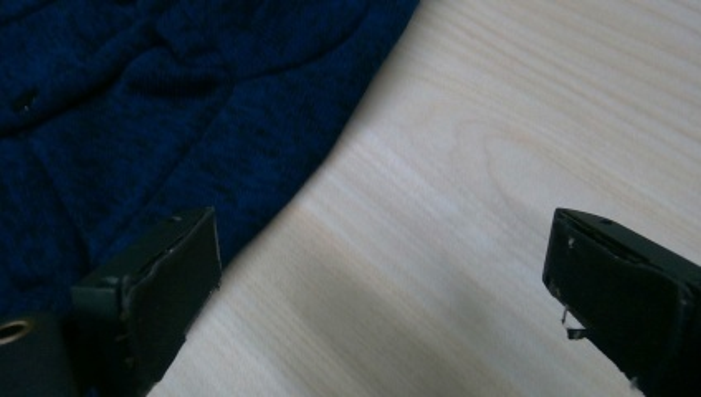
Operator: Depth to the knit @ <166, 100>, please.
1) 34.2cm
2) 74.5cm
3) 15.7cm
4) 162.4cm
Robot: 3
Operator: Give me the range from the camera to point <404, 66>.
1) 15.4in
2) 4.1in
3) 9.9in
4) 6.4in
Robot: 4
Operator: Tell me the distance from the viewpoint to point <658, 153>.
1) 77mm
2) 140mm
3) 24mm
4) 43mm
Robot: 2
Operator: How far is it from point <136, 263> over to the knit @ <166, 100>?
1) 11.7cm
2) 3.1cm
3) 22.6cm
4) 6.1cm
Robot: 1
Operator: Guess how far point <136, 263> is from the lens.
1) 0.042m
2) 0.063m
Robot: 2
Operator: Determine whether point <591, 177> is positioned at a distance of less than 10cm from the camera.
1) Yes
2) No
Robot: 2
